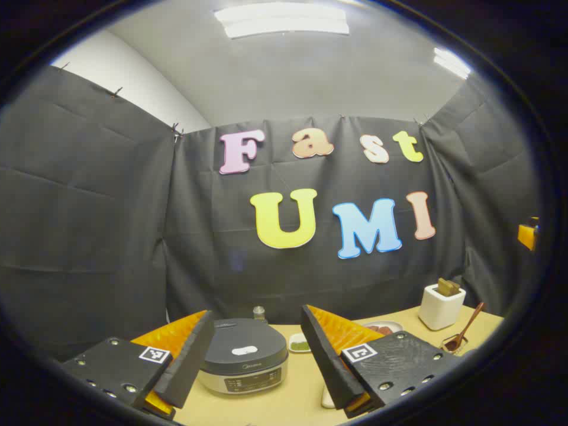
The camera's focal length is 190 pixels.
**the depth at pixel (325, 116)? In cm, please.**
Somewhere near 126.4 centimeters.

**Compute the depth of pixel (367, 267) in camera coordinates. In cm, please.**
Somewhere near 91.9 centimeters.

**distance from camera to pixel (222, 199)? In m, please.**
Depth: 1.060 meters.

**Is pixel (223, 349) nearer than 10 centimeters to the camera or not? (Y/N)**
N.

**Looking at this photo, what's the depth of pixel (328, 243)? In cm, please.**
Estimated at 97.1 centimeters.

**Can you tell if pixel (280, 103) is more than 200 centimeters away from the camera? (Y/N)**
Y.

